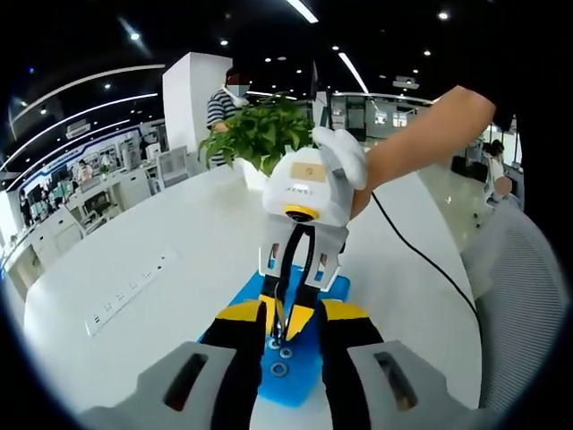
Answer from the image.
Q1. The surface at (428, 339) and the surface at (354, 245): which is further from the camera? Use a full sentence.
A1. In this photo, of the surface at (428, 339) and the surface at (354, 245), the more distant one is the surface at (354, 245).

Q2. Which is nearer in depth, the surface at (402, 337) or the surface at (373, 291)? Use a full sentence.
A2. Between the surface at (402, 337) and the surface at (373, 291), the one closer to the camera is the surface at (402, 337).

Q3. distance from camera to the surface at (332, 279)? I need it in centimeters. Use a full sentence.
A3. Looking through the camera, the surface at (332, 279) is about 17.2 cm away.

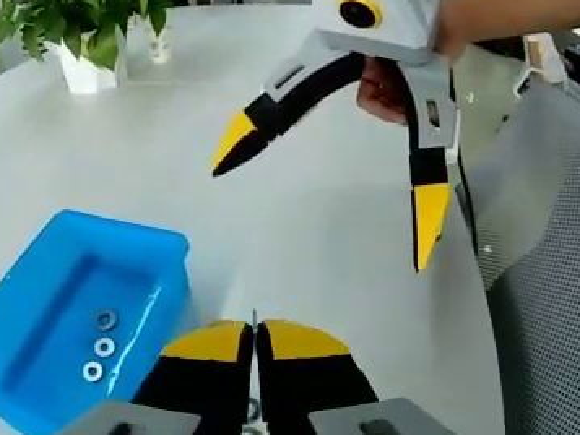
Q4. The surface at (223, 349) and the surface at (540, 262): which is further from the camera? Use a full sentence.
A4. In this photo, of the surface at (223, 349) and the surface at (540, 262), the more distant one is the surface at (540, 262).

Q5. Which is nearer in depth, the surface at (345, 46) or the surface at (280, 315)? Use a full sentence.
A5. Between the surface at (345, 46) and the surface at (280, 315), the one closer to the camera is the surface at (345, 46).

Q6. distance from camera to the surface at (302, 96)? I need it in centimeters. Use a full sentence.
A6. Looking through the camera, the surface at (302, 96) is about 22.8 cm away.

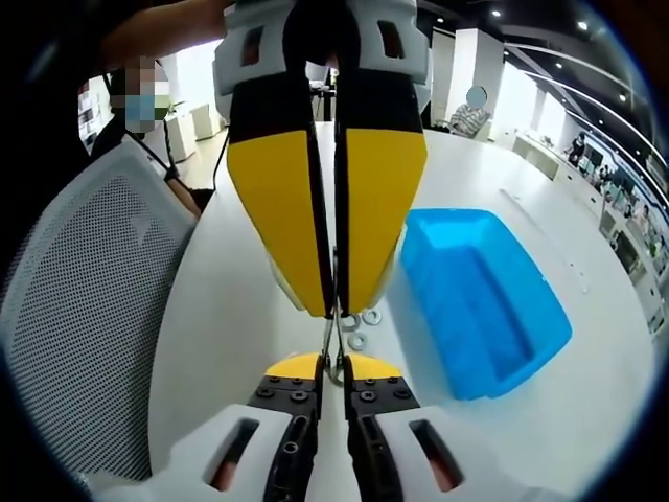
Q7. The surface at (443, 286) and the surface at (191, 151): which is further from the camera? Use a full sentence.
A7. In this photo, of the surface at (443, 286) and the surface at (191, 151), the more distant one is the surface at (191, 151).

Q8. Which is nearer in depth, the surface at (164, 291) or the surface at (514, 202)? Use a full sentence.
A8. Between the surface at (164, 291) and the surface at (514, 202), the one closer to the camera is the surface at (164, 291).

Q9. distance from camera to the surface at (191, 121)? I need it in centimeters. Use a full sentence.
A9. Looking through the camera, the surface at (191, 121) is about 242.6 cm away.

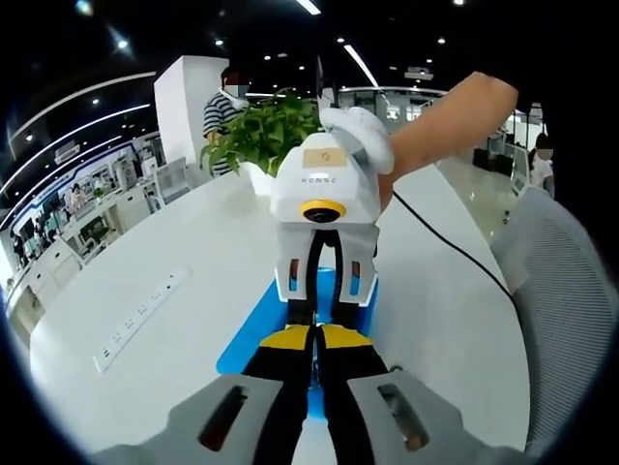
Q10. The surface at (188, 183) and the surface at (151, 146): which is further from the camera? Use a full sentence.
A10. In this photo, of the surface at (188, 183) and the surface at (151, 146), the more distant one is the surface at (151, 146).

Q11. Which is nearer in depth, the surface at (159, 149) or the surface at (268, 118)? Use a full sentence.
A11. Between the surface at (159, 149) and the surface at (268, 118), the one closer to the camera is the surface at (268, 118).

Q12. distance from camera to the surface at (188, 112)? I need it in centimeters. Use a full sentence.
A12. Looking through the camera, the surface at (188, 112) is about 217.2 cm away.

